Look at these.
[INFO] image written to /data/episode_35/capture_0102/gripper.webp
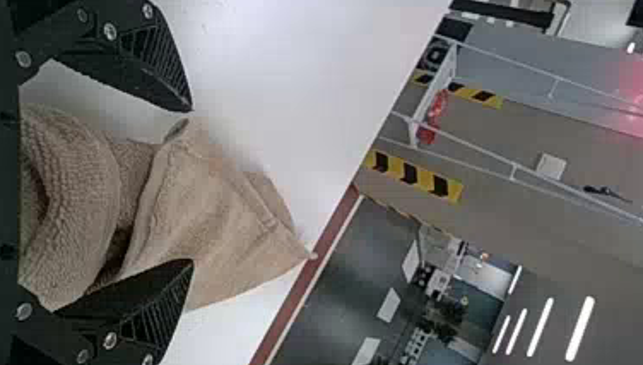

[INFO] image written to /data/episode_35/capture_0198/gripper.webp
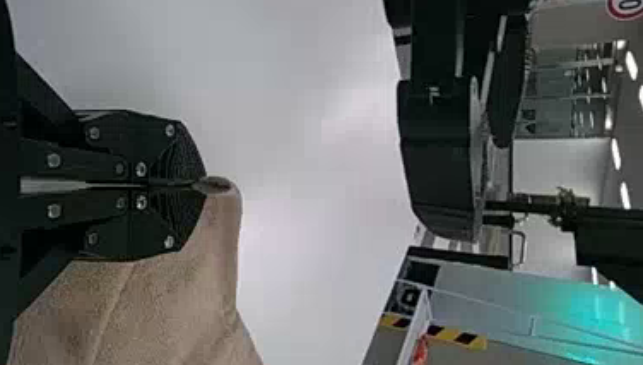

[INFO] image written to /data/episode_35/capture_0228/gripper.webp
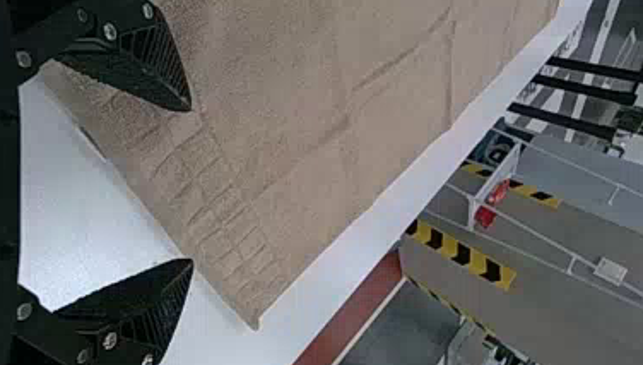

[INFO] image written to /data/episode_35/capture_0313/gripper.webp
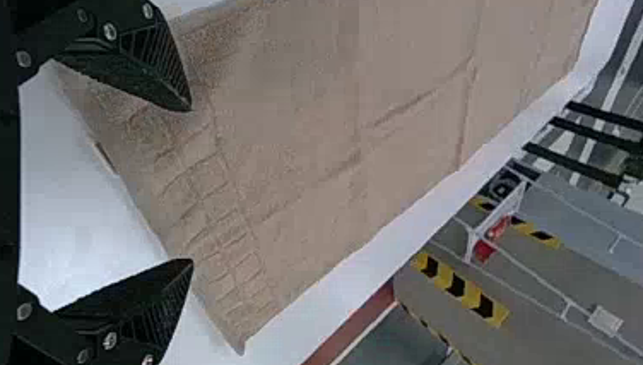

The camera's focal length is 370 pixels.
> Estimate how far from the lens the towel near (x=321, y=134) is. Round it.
1 ft
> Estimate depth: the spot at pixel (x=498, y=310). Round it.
7 ft
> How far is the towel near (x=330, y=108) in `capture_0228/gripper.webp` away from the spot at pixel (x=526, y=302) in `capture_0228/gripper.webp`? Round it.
7 ft
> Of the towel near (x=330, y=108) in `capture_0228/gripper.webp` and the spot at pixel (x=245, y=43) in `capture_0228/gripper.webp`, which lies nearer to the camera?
the spot at pixel (x=245, y=43) in `capture_0228/gripper.webp`
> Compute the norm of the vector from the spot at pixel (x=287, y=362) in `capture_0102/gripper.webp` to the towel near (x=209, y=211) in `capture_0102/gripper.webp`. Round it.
11 ft
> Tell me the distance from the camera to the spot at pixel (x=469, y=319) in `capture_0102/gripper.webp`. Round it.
41 ft
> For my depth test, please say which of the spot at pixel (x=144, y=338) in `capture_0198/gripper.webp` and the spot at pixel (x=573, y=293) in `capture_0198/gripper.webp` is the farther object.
the spot at pixel (x=573, y=293) in `capture_0198/gripper.webp`
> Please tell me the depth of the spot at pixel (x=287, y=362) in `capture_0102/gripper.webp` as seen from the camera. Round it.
11 ft
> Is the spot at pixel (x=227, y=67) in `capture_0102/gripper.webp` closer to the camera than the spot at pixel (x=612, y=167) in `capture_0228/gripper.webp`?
yes
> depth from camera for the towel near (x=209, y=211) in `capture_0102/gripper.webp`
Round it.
1 ft
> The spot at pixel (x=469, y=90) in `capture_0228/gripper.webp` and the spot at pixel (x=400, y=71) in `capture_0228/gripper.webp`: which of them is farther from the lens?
the spot at pixel (x=469, y=90) in `capture_0228/gripper.webp`
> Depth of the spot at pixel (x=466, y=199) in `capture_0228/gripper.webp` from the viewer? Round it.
8 ft
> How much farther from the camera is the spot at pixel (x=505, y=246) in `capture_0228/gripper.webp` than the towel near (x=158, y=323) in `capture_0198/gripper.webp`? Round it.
6 ft
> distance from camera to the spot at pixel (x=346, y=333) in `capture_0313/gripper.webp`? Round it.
9 ft
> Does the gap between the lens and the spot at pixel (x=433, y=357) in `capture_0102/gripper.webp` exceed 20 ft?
yes
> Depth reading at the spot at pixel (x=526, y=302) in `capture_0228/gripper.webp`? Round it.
7 ft
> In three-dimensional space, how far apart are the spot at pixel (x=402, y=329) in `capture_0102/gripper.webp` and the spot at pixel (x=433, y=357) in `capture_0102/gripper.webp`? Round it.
12 ft
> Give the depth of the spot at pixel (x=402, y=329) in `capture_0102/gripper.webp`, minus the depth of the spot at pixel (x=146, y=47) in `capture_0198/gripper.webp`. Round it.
32 ft
